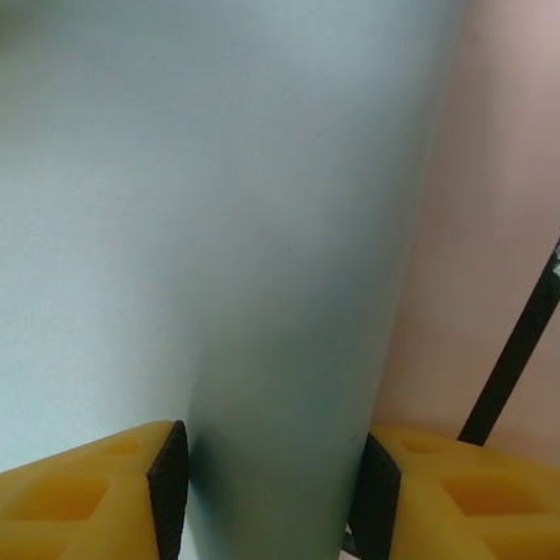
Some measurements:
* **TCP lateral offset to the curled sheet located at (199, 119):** left: 13 mm
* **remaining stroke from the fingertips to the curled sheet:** 21 mm
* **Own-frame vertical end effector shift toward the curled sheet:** up
